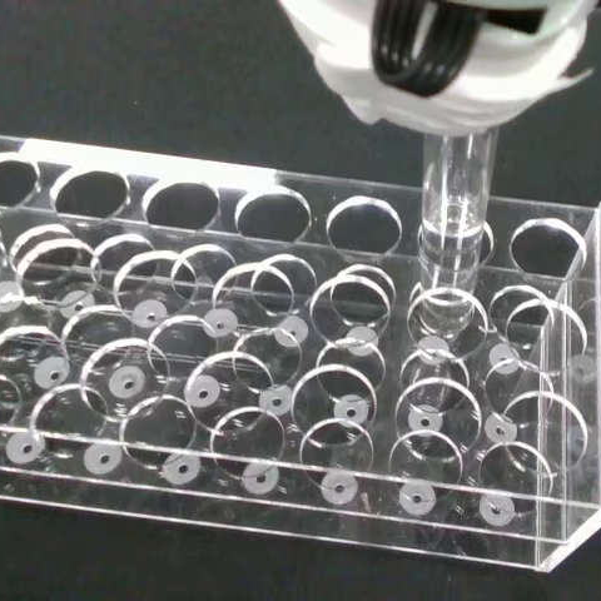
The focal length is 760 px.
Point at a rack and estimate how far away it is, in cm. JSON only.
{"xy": [301, 364], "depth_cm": 24.8}
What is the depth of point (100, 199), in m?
0.28
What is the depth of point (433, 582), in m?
0.22
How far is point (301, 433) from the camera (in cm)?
23.7
